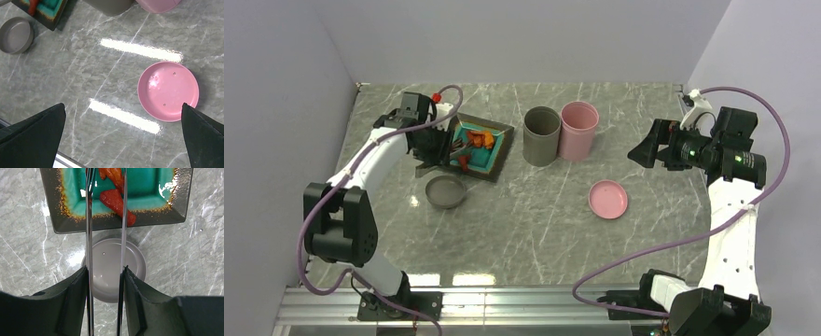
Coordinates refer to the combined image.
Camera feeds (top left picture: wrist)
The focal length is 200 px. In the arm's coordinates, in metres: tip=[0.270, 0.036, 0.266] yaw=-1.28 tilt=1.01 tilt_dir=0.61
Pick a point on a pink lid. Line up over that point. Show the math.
Pink lid: at (168, 91)
Where the gripper would land: (188, 100)
Offset right in the picture ≈ -0.038 m
Offset up in the picture ≈ 0.018 m
Picture right, in the arm's axes = (cos(yaw), sin(yaw)) = (cos(-1.28), sin(-1.28)) = (0.287, -0.958)
Picture up, in the arm's axes = (-sin(yaw), cos(yaw)) = (0.958, 0.287)
Move = offset right × picture right + offset up × picture up = -0.038 × (0.287, -0.958) + 0.018 × (0.958, 0.287) = (0.006, 0.042) m
New position = tip + move = (0.270, 0.036) + (0.006, 0.042) = (0.276, 0.078) m
Length of the move = √(0.006² + 0.042²) = 0.042 m
Lined up before moving (within 0.02 m)? 0.042 ≥ 0.02, so no
